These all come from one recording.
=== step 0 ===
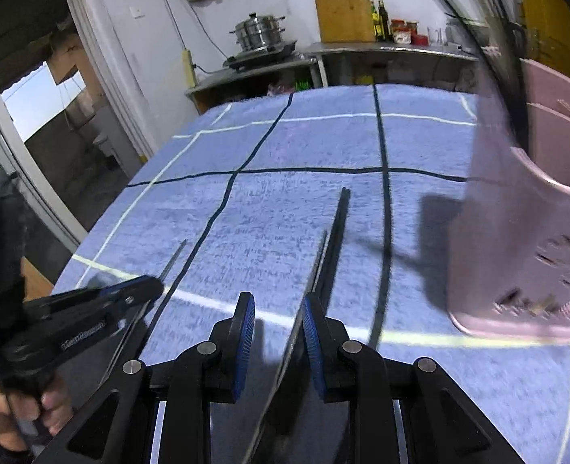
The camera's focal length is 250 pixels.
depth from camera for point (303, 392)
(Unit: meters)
0.117 m

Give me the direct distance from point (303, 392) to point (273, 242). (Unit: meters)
0.117 m

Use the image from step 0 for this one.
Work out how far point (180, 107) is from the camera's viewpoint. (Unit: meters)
1.138 m

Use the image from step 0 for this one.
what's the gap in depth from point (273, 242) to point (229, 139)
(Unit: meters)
0.168 m

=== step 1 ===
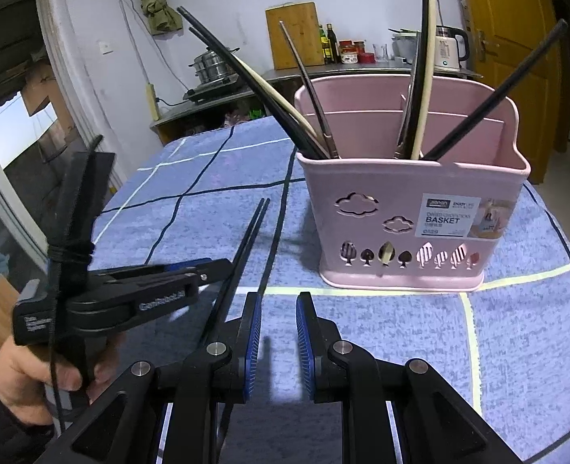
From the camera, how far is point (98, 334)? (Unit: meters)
0.089 m

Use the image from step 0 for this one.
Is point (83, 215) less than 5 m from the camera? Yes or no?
Yes

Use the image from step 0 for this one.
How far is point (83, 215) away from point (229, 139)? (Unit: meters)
2.647 m

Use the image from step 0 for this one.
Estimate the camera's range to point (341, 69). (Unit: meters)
1.134 m

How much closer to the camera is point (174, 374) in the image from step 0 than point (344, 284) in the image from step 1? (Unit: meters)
0.129 m

